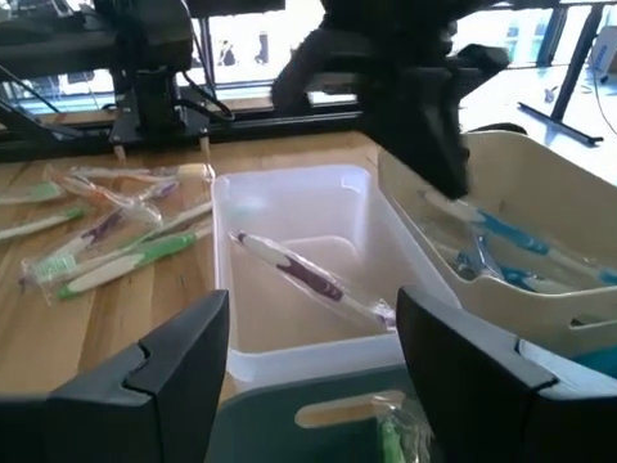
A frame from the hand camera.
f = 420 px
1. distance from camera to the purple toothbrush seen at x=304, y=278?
29.9 cm
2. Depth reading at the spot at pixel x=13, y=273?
32.6 cm
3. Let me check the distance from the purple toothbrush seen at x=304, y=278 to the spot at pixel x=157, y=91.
34.3 cm
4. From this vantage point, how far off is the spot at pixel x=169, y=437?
6.2 cm
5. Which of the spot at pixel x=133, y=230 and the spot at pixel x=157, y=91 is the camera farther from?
The spot at pixel x=157, y=91
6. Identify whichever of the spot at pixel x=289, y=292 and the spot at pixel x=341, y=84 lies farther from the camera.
The spot at pixel x=289, y=292
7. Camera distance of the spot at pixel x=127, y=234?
36.5 cm
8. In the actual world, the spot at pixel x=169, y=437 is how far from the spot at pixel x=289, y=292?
25.7 cm
